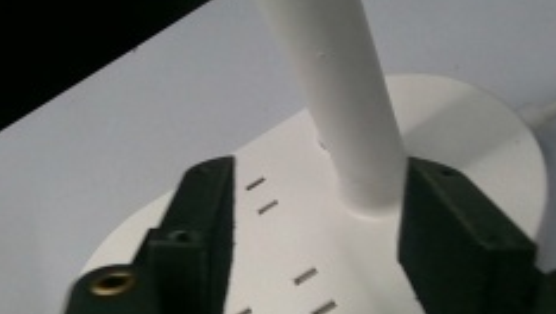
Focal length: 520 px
[INFO] distance camera to the pale bench at pixel (1, 196) (centimetres): 29.8
[INFO] point (238, 39) depth beyond point (459, 110) (centimetres): 12.4
[INFO] point (471, 198) depth (from camera) (centimetres): 8.5
[INFO] the pale bench at pixel (1, 196) → point (485, 129) length (centimetres): 26.4
[INFO] dist point (471, 198) to point (440, 146) (centimetres): 9.7
[INFO] more remote of point (485, 129) and point (443, 36): point (443, 36)
